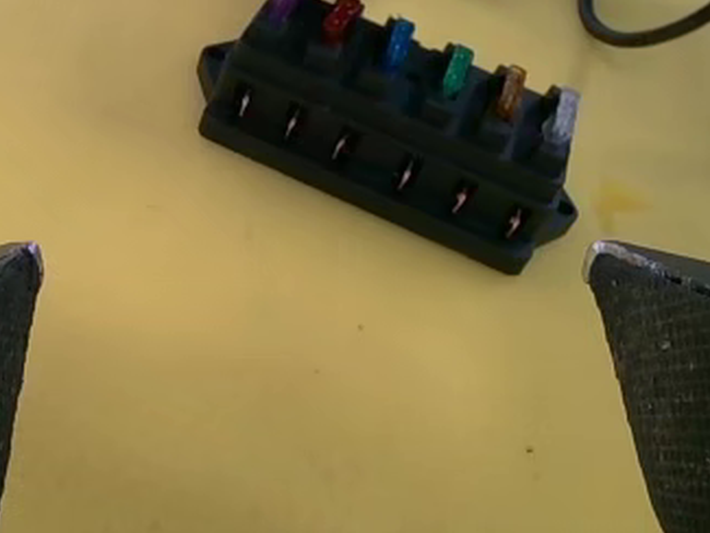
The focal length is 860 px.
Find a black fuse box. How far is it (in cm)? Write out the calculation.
Position in the image: (352, 112)
Opposite edges: (212, 46), (567, 193)
Span in pixels = √((567 - 212)² + (193 - 46)²) = 384 px
Real span ≈ 10.5 cm
Distance from the camera = focal length × real span / span in pixels = 860 × 10.5 / 384 = 23.5 cm
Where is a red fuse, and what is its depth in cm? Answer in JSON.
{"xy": [348, 7], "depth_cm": 22.8}
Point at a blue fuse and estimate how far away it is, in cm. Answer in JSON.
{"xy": [400, 29], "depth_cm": 22.9}
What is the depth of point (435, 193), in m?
0.229
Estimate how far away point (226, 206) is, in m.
0.231
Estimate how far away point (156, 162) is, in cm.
23.6
